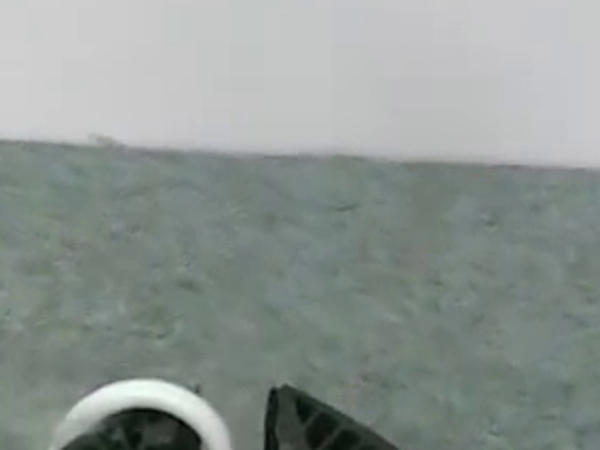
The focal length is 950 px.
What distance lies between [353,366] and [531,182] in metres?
0.154

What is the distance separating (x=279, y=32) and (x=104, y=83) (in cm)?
8.9

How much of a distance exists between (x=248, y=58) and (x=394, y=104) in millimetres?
77

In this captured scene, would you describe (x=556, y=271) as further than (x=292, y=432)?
Yes

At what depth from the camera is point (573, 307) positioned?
40.8 cm

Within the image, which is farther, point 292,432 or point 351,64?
point 351,64

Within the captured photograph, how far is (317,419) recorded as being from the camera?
0.124 metres

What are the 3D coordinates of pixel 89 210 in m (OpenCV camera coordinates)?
(-0.096, -0.007, 0.438)

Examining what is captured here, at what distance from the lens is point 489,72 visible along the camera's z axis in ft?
1.508

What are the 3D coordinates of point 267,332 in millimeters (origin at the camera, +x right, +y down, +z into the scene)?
(-13, 44, 388)

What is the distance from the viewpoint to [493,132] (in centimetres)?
48.4

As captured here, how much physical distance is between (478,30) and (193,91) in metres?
0.139

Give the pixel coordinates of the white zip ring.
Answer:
[146,391]

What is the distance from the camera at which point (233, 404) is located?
36.4 centimetres

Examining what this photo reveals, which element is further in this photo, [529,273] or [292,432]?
[529,273]

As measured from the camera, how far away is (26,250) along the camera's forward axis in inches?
16.36

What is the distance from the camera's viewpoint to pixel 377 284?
1.351ft

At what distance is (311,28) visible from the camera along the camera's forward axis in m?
0.439
